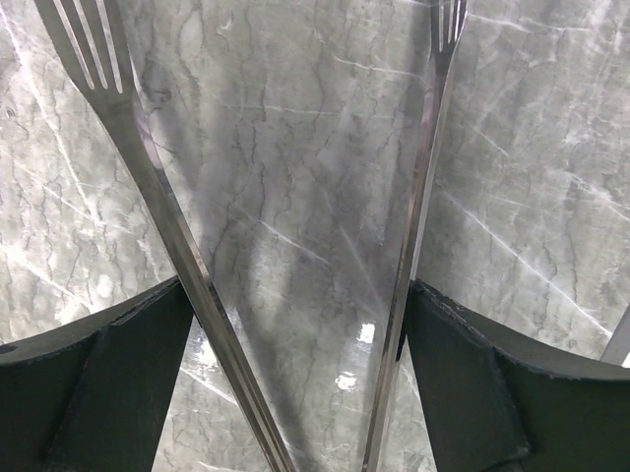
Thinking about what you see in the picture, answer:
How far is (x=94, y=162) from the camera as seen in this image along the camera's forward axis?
5.78 inches

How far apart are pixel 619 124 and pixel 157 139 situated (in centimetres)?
16.6

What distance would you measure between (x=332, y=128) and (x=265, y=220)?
43 mm

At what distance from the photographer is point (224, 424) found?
17.4 centimetres

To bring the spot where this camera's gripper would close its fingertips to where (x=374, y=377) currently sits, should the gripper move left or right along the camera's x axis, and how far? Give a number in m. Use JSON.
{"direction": "right", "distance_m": 0.032}

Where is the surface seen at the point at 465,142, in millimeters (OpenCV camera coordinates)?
(55, -35, 138)

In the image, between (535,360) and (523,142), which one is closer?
(535,360)

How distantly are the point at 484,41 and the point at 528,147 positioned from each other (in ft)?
0.131

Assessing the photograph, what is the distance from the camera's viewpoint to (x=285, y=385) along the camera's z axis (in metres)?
0.167

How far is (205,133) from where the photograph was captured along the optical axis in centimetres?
14.2

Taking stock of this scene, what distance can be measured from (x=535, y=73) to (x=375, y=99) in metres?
0.056

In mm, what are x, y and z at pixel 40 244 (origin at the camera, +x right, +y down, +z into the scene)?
(-112, 2, 156)

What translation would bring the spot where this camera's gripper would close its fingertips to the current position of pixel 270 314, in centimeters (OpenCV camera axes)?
(-1.2, 1.4, 1.0)

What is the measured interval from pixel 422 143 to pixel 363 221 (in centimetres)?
3.6

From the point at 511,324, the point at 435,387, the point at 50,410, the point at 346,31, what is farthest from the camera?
the point at 511,324

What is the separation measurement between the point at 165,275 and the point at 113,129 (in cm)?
6.0

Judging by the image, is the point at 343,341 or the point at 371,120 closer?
the point at 371,120

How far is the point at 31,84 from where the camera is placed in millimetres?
141

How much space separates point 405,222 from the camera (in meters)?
0.147

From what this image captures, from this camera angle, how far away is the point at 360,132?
0.457 feet

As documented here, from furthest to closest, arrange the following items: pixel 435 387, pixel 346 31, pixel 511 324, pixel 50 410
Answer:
pixel 511 324
pixel 346 31
pixel 435 387
pixel 50 410

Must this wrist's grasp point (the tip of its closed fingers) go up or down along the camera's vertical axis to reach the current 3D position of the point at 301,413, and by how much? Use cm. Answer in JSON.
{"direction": "down", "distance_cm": 6.0}

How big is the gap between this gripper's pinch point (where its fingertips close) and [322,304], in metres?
0.015

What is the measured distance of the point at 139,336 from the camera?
104 millimetres

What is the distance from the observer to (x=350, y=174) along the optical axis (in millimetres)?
143

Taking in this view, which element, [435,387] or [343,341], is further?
[343,341]

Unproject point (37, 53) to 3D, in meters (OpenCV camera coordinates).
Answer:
(-0.100, -0.067, 0.138)
